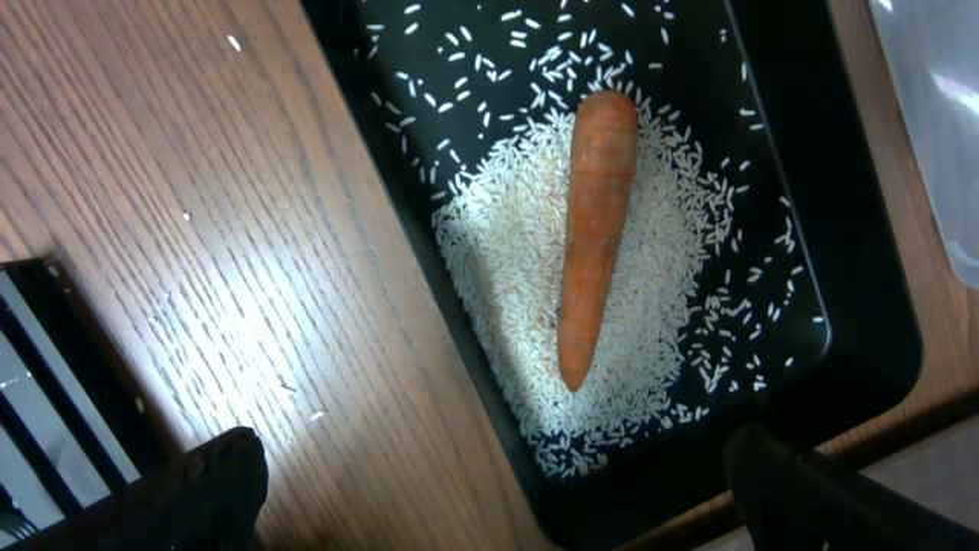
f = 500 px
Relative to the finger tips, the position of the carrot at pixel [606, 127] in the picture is higher.
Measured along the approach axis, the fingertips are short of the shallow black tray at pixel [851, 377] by 4.9 in.
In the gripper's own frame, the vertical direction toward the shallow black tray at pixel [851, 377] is down.
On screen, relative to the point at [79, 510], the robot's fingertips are higher.
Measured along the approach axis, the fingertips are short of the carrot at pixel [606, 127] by 5.3 in.
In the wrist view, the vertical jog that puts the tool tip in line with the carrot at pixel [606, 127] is 1.5 in up.
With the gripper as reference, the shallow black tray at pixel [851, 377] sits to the right.
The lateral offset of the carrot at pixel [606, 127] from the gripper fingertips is 1.8 in right.
